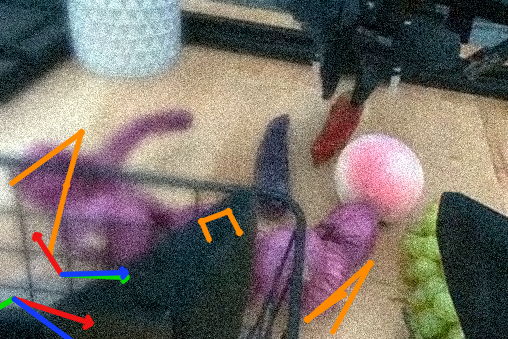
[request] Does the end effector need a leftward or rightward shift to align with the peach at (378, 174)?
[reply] right
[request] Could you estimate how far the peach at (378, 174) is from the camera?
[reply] about 16.2 in
